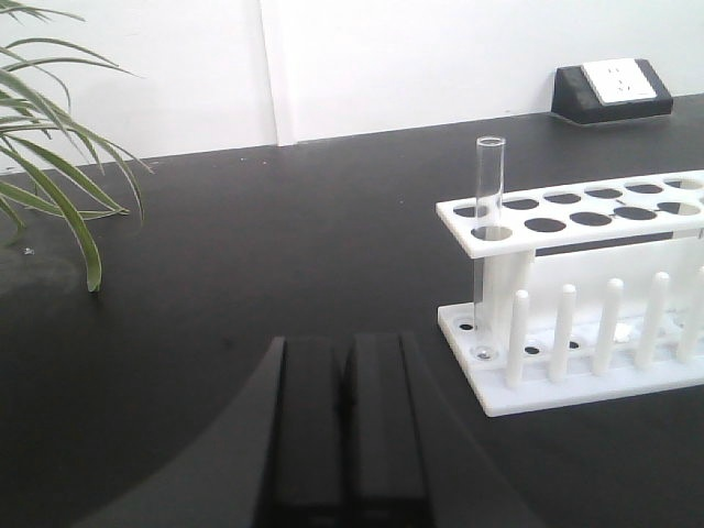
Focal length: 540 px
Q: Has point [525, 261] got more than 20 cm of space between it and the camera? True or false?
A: True.
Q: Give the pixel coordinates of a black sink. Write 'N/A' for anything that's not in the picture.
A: N/A
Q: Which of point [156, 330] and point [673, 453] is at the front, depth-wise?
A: Point [673, 453].
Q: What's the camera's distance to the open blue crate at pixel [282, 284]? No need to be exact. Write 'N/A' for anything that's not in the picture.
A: N/A
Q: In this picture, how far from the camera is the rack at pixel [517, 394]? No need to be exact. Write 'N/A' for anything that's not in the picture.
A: 34 cm.
